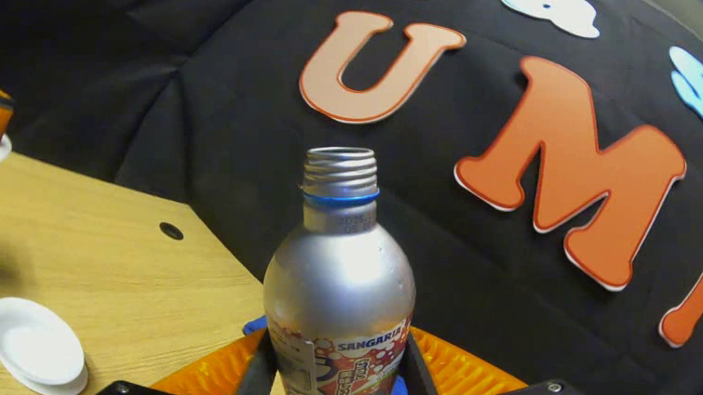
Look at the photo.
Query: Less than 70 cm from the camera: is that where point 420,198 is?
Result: Yep.
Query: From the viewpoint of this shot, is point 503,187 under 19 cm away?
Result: Nope.
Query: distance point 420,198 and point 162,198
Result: That's roughly 60.0 cm.
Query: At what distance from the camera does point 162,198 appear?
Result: That's 63.4 cm.
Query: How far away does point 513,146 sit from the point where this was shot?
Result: About 38.8 cm from the camera.
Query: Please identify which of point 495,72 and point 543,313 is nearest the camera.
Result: Closer: point 543,313
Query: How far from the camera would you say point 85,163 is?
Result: 54.3 cm from the camera.
